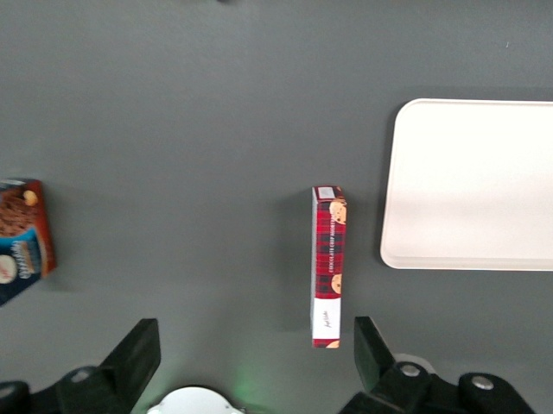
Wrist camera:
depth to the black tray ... black tray not visible
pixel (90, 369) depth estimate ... 11 cm
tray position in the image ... (471, 185)
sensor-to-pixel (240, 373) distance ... 63 cm
